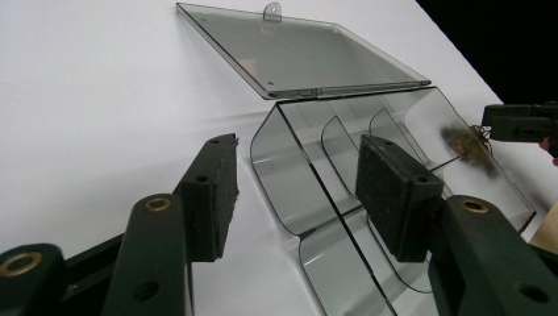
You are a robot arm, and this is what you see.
How far does point x=180, y=149 lie from the point of view of this shot? Answer: 15.3 centimetres
Camera-to-point x=153, y=158 range? Answer: 14.4 centimetres
Point x=465, y=67 vs point x=315, y=253: is the first one nearer the camera? Answer: No
